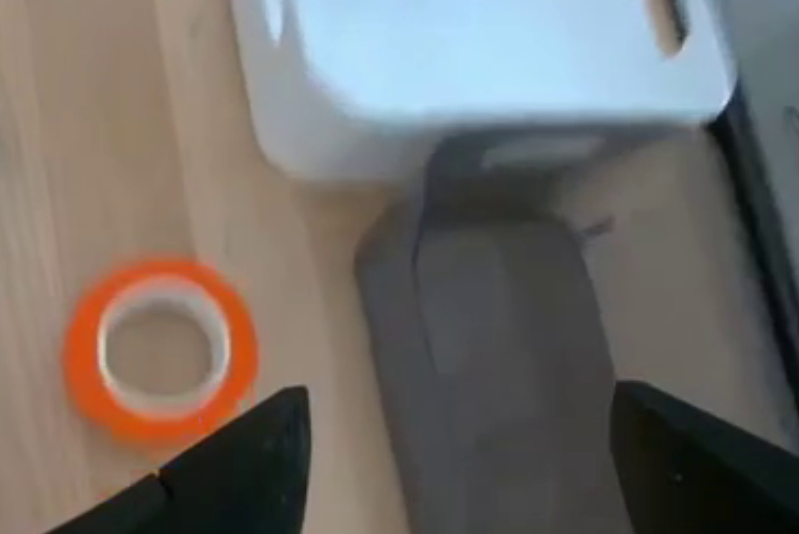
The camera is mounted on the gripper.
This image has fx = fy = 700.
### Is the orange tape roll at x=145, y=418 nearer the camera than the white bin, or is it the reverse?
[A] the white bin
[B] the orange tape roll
[B] the orange tape roll

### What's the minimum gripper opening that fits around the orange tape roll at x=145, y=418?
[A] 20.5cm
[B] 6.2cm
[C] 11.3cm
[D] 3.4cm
[B] 6.2cm

